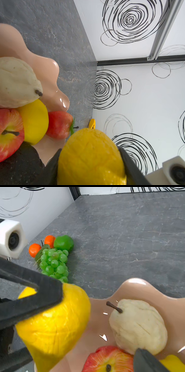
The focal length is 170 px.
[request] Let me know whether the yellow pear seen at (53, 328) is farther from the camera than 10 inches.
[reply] Nope
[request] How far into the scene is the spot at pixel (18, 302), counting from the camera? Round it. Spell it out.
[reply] Four inches
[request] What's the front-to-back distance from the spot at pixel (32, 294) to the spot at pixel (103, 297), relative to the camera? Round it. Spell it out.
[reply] Ten inches
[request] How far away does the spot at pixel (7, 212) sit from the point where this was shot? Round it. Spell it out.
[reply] Twenty-three inches
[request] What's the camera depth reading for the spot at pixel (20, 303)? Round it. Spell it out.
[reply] Four inches
